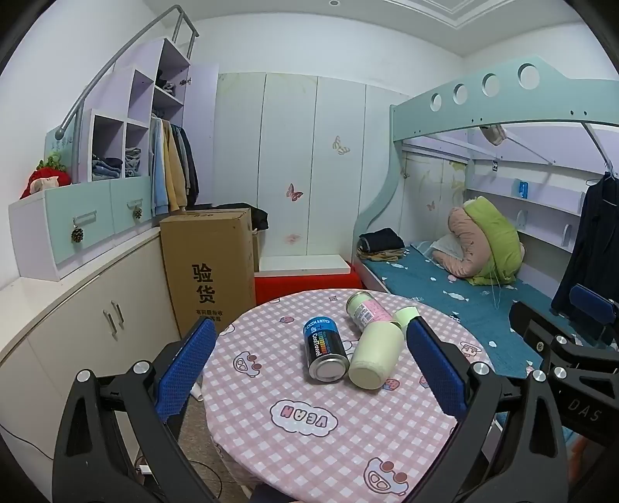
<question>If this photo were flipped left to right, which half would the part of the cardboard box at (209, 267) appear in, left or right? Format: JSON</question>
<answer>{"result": "right"}</answer>
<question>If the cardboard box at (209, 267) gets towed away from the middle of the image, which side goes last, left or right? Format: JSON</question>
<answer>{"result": "right"}</answer>
